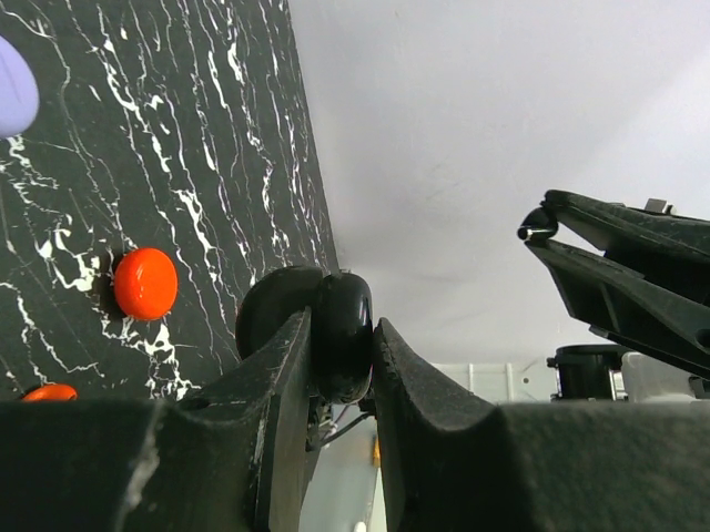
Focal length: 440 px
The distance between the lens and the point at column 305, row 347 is 12.2cm.
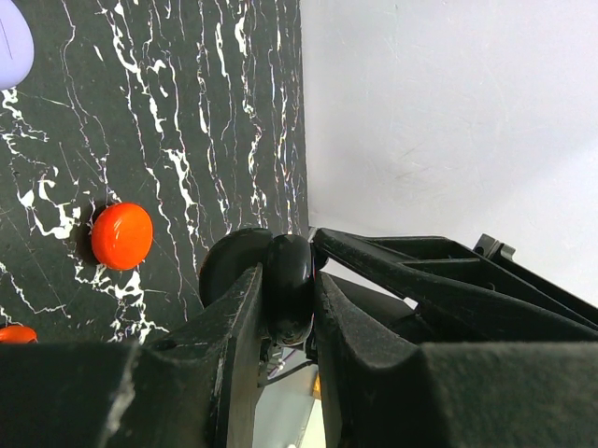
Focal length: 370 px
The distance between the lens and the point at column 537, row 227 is 68.4cm.
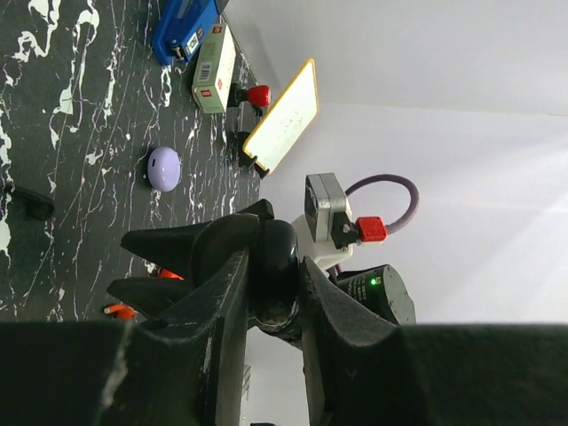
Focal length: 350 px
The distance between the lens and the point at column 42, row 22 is 22.8cm.
